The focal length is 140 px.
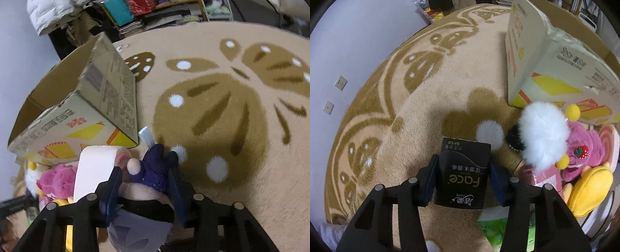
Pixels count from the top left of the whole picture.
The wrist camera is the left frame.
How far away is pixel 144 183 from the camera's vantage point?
0.11 meters

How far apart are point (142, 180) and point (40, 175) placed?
209mm

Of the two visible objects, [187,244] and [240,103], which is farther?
[240,103]

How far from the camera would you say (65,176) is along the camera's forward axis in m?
0.15

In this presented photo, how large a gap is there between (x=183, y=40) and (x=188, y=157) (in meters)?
0.28

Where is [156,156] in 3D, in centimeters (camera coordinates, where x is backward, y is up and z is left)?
(-11.4, -2.5, -0.1)

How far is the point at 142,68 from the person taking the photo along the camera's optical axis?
0.876 feet

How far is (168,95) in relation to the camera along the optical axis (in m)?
0.20

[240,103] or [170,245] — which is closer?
[170,245]

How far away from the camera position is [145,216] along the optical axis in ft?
0.28

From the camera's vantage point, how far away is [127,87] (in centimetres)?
19.9

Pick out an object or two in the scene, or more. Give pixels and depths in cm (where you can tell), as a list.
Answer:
- open cardboard box (91, 111): 11.1 cm
- teal bag (118, 6)
- white puffer jacket (55, 5)

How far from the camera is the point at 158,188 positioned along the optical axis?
106 mm

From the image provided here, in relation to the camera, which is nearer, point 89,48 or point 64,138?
point 64,138

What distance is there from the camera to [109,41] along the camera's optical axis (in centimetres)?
17.6

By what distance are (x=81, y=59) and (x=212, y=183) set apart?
0.859 ft

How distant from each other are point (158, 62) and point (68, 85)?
18.8cm

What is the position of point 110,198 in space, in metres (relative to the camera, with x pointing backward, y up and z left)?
(-0.071, -0.042, 0.026)
